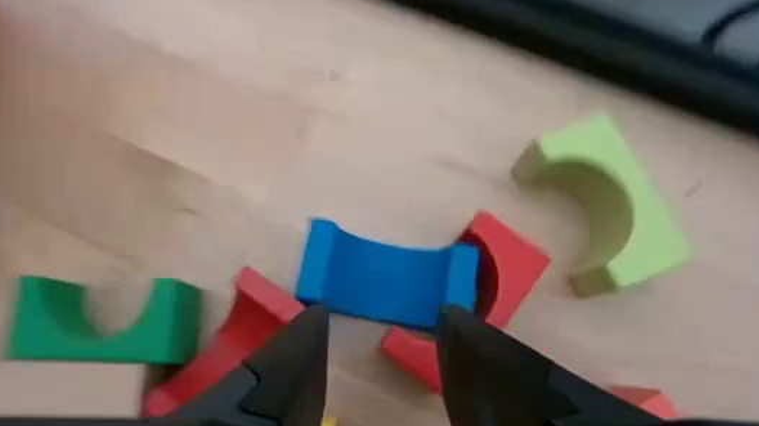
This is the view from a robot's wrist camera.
How far must the end effector travel sideways and vertically to aim directly at the plain tan block located at <21, 389>?
4.7 in left and 1.9 in down

I need the distance from the fingertips to the small red block located at <265, 307>.
2.6 in

Would a 2 in advance of the TCP along its approach vector fall short of the plain tan block located at <21, 389>? Yes or no?
no

